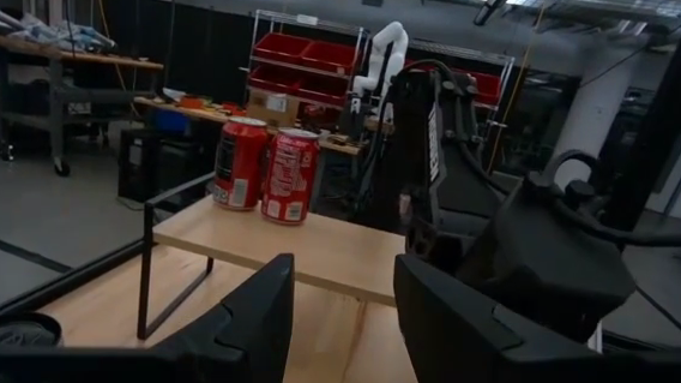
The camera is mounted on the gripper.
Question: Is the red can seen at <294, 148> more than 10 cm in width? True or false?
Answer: false

